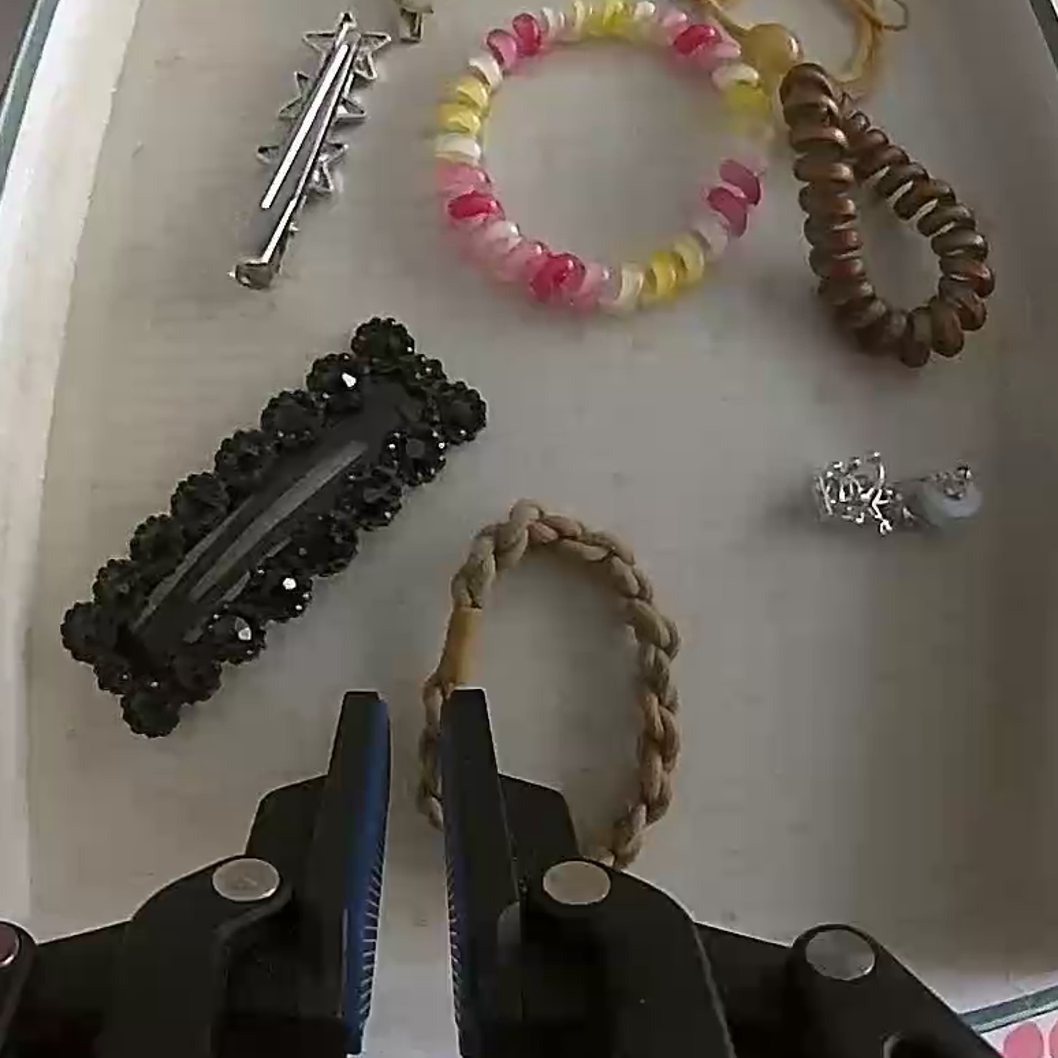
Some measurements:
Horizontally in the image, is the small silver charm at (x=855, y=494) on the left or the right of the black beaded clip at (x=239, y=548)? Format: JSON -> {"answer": "right"}
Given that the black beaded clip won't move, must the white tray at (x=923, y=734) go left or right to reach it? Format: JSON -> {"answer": "left"}
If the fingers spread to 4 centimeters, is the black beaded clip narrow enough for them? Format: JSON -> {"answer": true}
